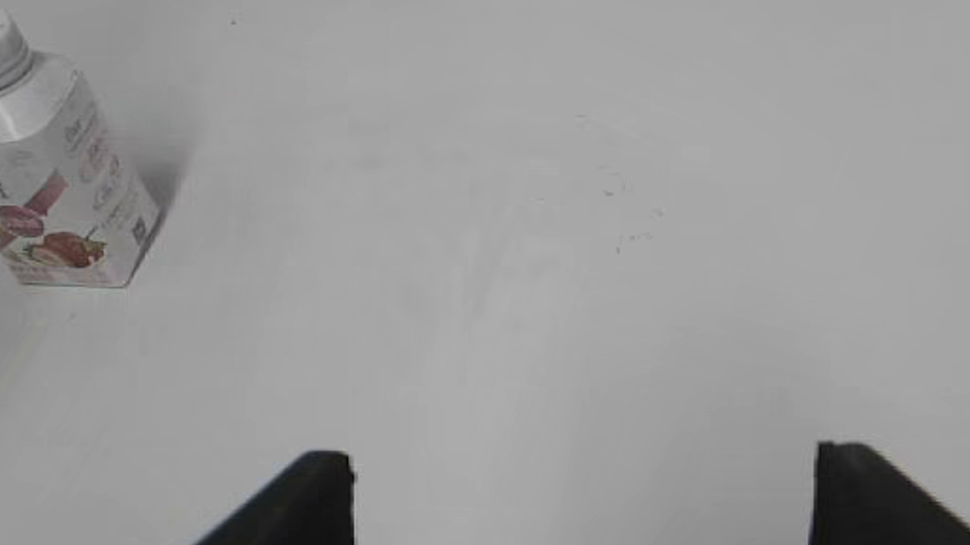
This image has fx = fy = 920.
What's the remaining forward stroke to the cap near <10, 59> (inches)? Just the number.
11.1

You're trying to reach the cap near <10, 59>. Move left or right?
left

